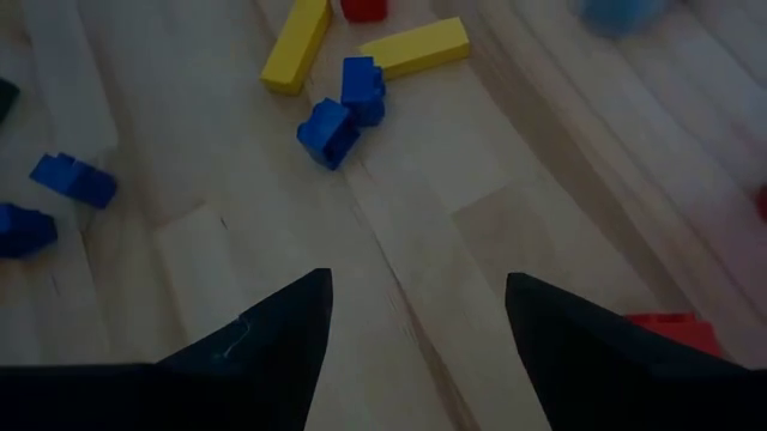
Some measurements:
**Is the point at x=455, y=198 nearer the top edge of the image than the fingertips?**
Yes.

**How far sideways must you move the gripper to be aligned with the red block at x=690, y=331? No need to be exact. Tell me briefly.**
About 13 centimetres to the right.

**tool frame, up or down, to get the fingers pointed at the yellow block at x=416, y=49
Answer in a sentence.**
You'd move up.

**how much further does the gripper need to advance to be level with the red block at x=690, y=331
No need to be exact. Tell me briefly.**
Approx. 6 centimetres.

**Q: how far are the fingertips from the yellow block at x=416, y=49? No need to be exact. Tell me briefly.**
roughly 20 centimetres

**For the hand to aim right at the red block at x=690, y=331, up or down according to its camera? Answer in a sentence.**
It's down.

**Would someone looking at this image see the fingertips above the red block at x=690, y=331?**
Yes.

